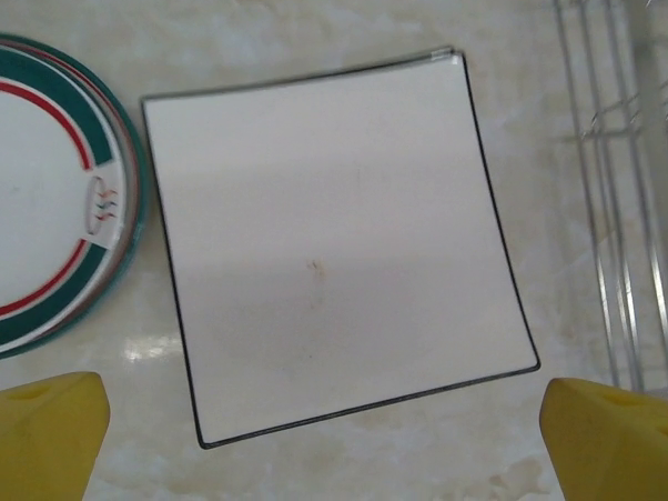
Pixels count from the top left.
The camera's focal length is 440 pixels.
### According to the camera on the gripper, do we move up or down to point at the dish rack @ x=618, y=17?
up

### How far is it, along the gripper's heading, from the fingertips to the outermost round plate @ x=60, y=184?
about 7.1 in

### In this wrist-cam shot, is the outermost round plate @ x=60, y=184 on the left or the right side of the fingers?
left

### In gripper-forward terms, how far away is the dish rack from the tips?
about 12.7 in

